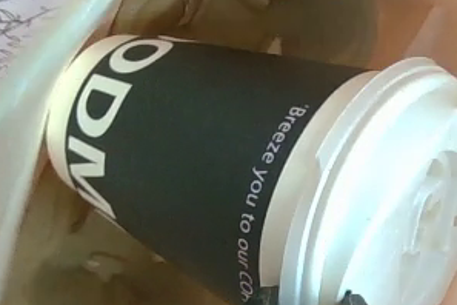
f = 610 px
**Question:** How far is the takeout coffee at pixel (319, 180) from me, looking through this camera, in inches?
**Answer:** That's 5.1 in.

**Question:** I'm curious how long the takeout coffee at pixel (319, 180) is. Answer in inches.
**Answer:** 4.9 in.

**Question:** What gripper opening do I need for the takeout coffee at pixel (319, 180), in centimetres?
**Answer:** Close to 6.9 cm.

